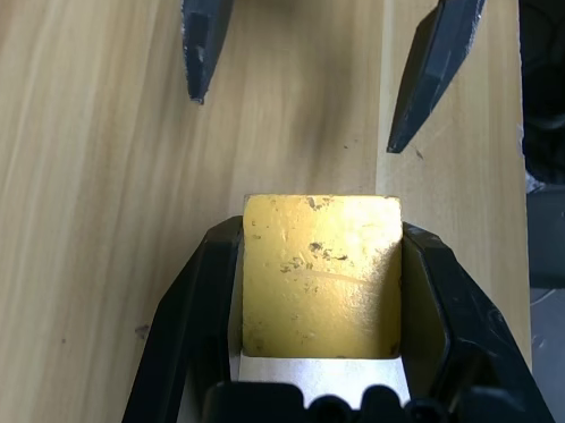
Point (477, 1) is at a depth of 5.7 inches.
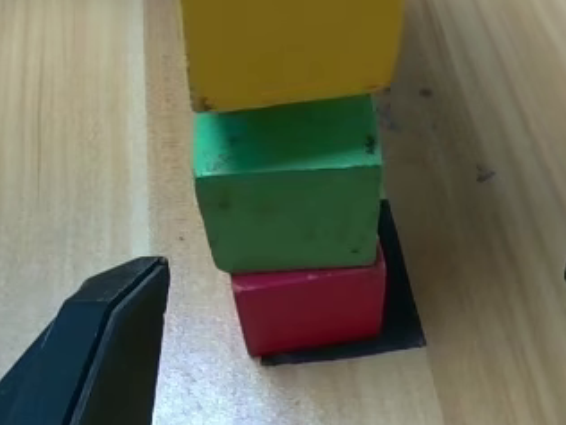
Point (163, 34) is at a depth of 11.3 inches.
